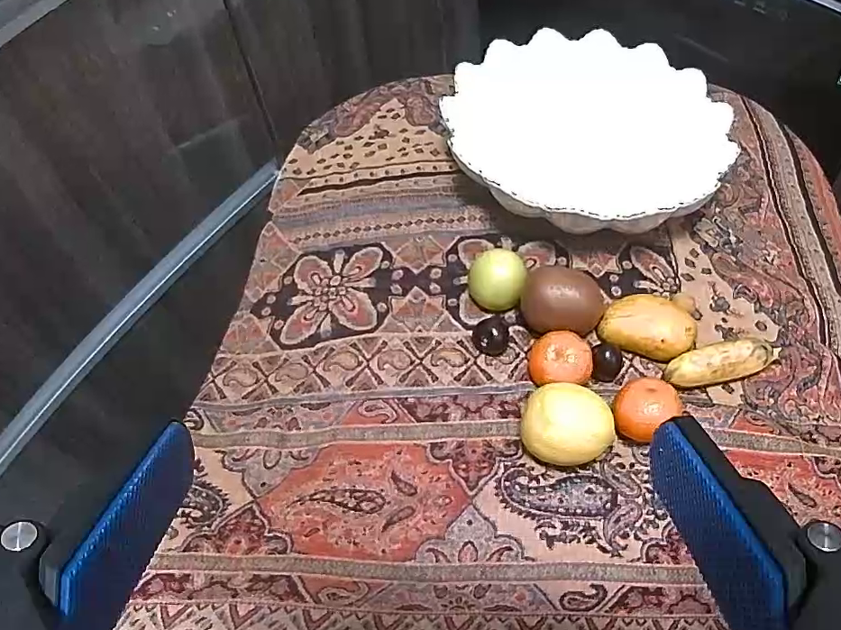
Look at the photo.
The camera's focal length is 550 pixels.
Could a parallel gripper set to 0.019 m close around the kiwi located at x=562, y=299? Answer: No.
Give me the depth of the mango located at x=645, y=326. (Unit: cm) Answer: 38.0
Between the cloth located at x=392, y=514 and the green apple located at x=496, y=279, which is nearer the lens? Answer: cloth
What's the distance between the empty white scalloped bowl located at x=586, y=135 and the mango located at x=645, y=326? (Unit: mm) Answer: 246
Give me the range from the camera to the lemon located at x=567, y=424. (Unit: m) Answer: 0.328
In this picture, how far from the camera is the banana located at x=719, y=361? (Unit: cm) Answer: 35.8
